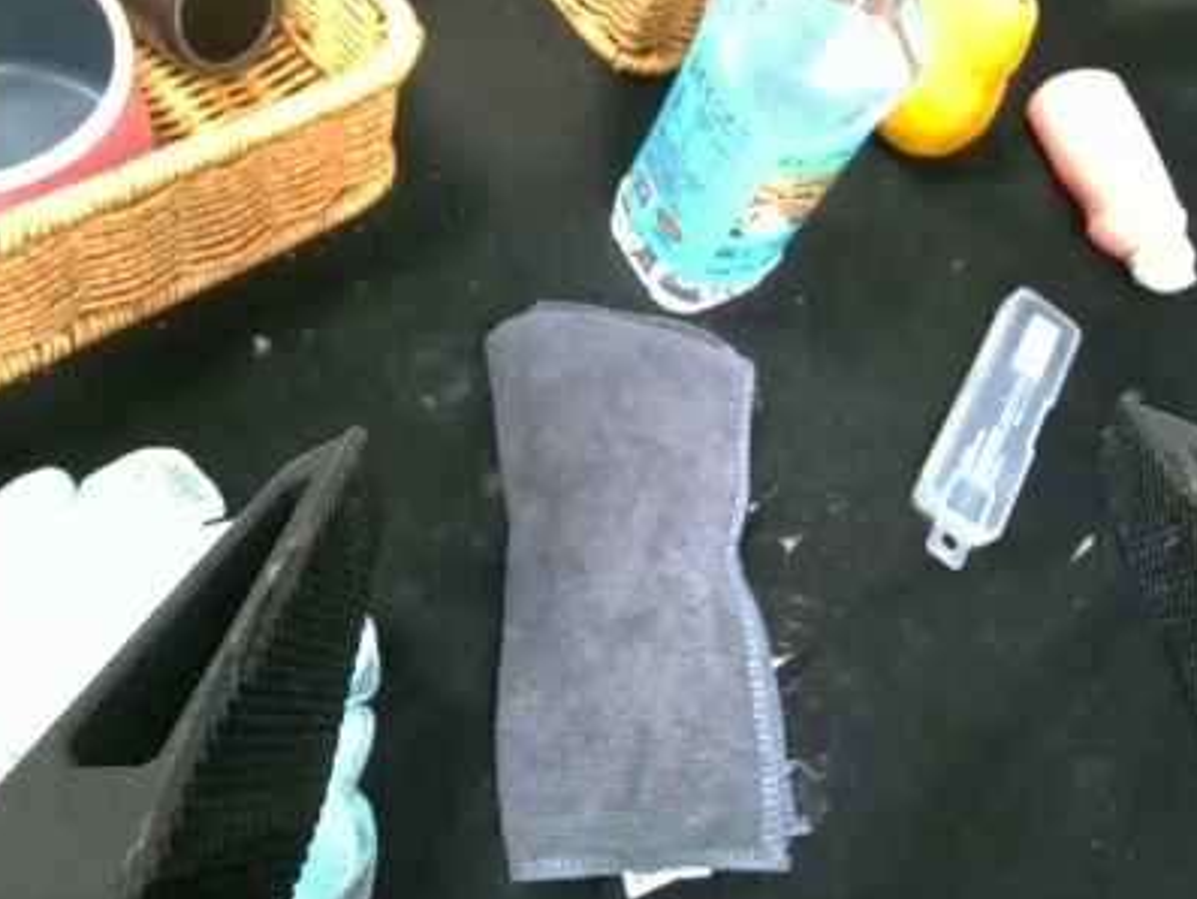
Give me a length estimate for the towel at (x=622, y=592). 0.175 m
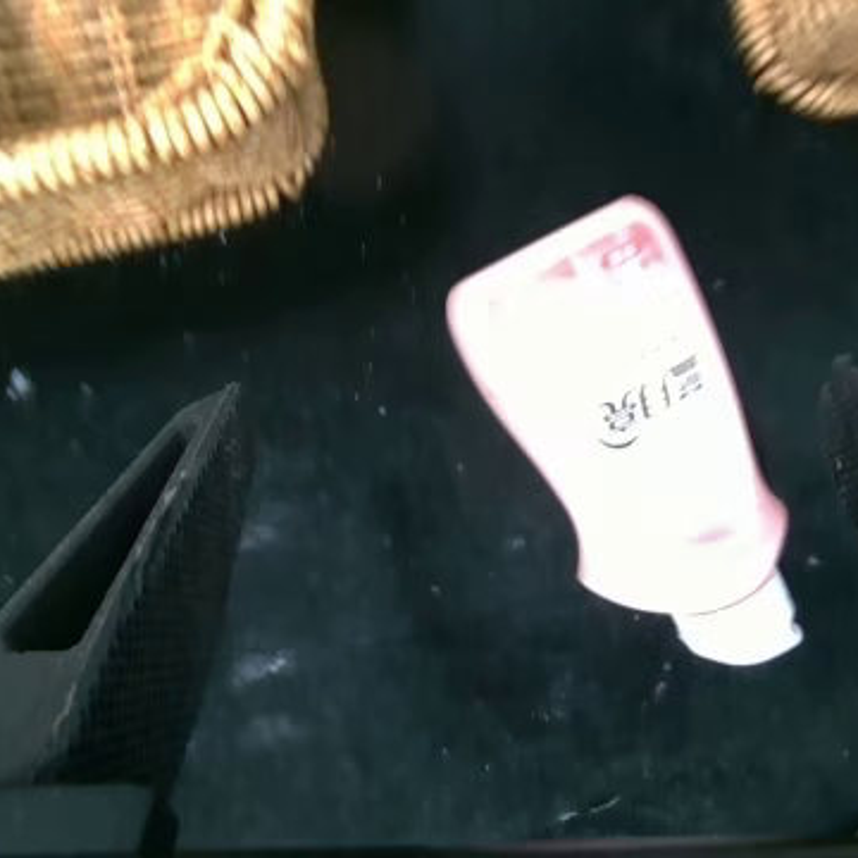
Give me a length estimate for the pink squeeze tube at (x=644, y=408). 0.095 m
